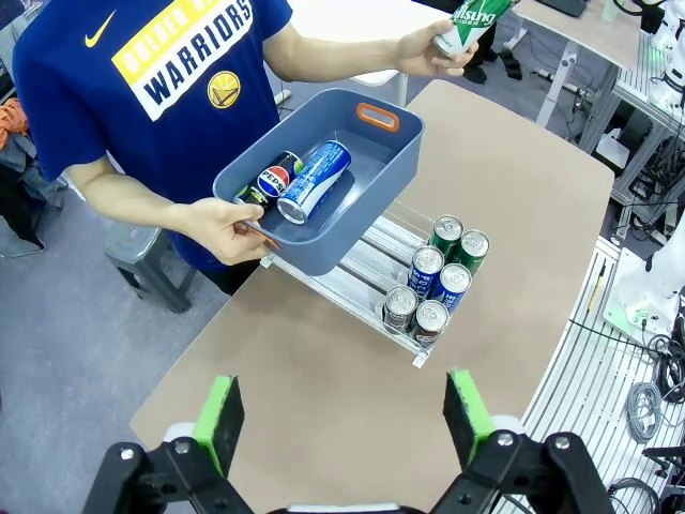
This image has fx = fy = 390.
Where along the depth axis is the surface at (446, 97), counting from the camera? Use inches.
around 39.1 inches
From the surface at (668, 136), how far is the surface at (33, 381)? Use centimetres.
around 333.8 centimetres
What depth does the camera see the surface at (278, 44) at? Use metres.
around 0.630 metres
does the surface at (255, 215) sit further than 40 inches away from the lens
no
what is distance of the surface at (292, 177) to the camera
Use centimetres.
around 56.1 centimetres
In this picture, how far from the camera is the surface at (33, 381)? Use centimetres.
around 148.0 centimetres
